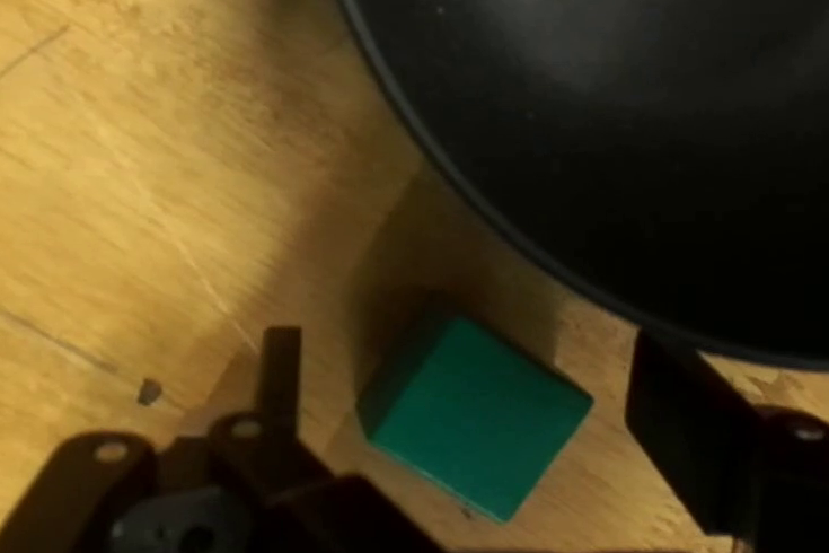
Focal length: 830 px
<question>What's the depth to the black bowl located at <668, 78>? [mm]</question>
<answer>170 mm.</answer>
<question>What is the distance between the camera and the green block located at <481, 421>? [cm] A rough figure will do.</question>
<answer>17 cm.</answer>
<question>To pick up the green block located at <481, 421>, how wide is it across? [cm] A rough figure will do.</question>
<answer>4 cm.</answer>
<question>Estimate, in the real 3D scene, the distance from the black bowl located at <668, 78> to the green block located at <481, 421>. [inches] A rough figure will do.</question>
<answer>3 in.</answer>
